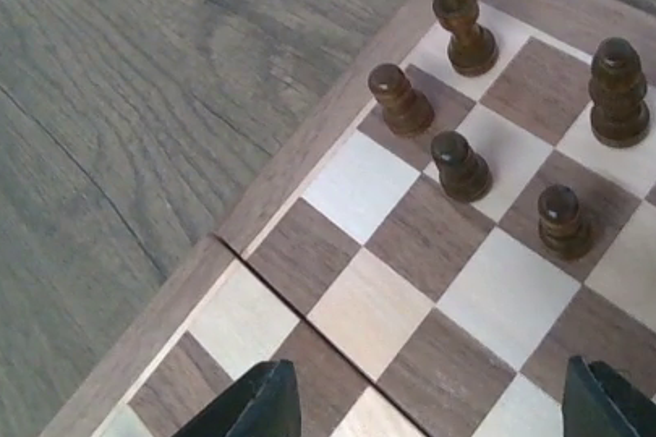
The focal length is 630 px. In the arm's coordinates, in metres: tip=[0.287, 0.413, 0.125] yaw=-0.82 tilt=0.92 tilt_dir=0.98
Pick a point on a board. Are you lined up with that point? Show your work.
Board: pixel (428, 324)
Spot straight below the gripper: (518, 432)
Offset right in the image ≈ -0.024 m
Offset up in the image ≈ 0.030 m
Image right, in the arm's axes = (cos(yaw), sin(yaw)) = (cos(-0.82), sin(-0.82)) = (0.682, -0.731)
Image up, in the arm's axes = (-sin(yaw), cos(yaw)) = (0.731, 0.682)
Move = offset right × image right + offset up × image up = -0.024 × (0.682, -0.731) + 0.030 × (0.731, 0.682) = (0.006, 0.038) m
Target = tip + move = (0.287, 0.413) + (0.006, 0.038) = (0.293, 0.451) m
Distance to move = √(0.006² + 0.038²) = 0.038 m
Lined up (within 0.02 m)? 0.038 ≥ 0.02, so no
